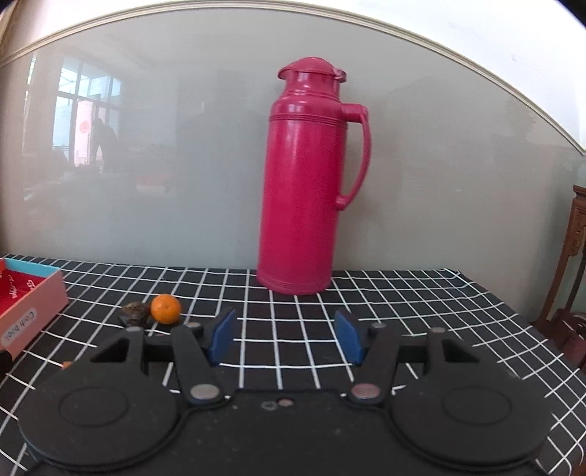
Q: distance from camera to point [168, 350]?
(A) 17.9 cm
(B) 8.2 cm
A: B
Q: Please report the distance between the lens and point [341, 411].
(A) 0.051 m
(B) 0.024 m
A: A
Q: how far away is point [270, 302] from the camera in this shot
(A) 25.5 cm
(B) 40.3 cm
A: B
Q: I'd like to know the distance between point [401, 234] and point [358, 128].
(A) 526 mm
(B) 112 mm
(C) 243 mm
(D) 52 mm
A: C
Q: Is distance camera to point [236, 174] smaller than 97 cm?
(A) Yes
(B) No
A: A
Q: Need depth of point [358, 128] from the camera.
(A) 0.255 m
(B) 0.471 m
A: B
